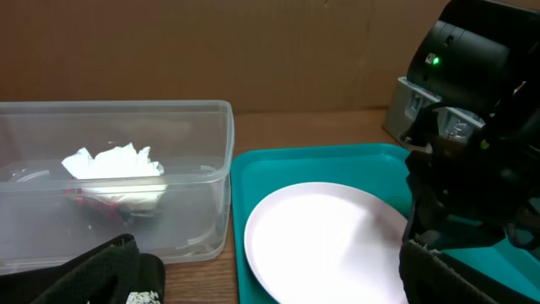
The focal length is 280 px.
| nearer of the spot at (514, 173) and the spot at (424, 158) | the spot at (514, 173) |
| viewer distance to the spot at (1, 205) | 22 cm |
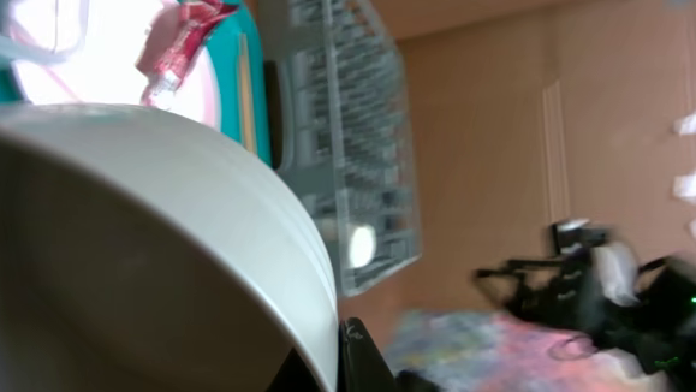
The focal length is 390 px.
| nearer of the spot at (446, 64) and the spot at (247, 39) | the spot at (247, 39) |
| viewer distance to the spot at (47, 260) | 11 cm |
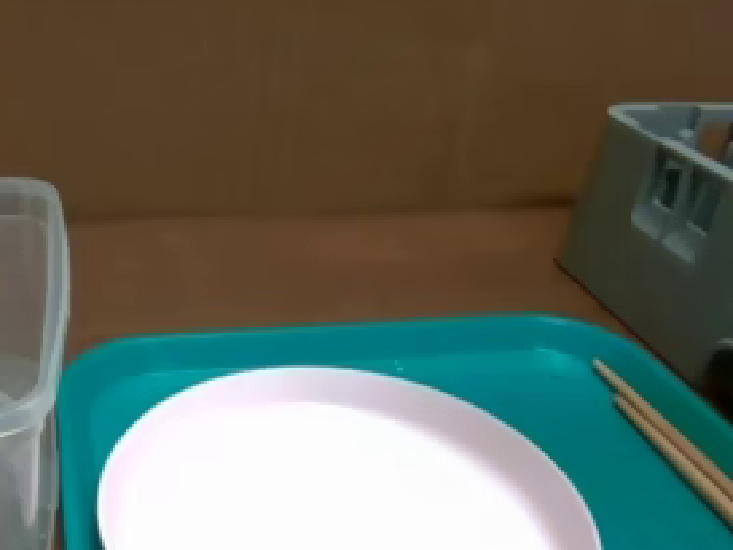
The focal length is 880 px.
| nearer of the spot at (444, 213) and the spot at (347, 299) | the spot at (347, 299) |
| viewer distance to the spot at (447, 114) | 65 cm |
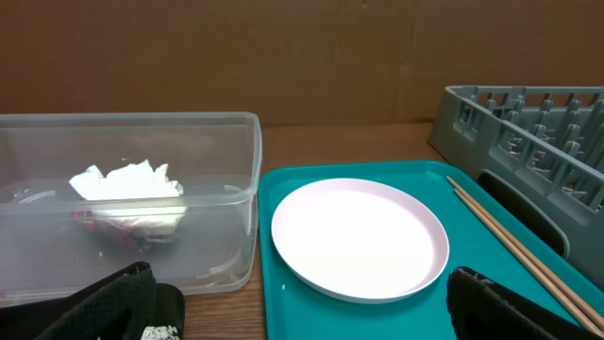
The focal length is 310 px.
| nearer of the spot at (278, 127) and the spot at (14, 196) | the spot at (14, 196) |
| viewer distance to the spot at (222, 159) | 40 cm |
